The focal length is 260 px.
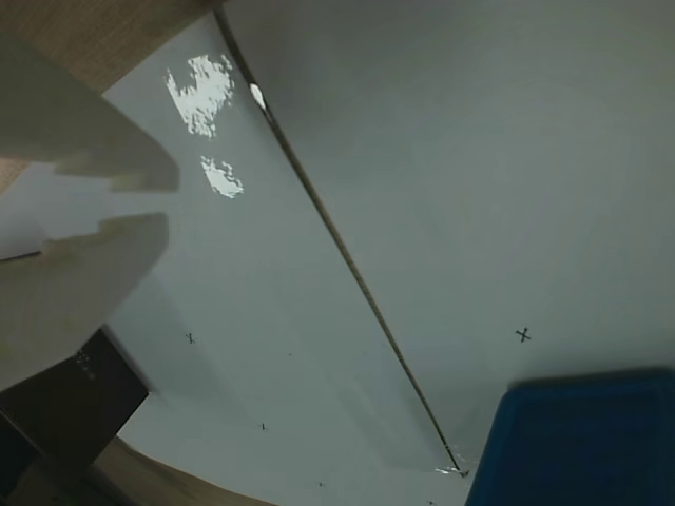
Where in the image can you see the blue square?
[580, 444]

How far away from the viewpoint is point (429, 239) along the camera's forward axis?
4.74 inches
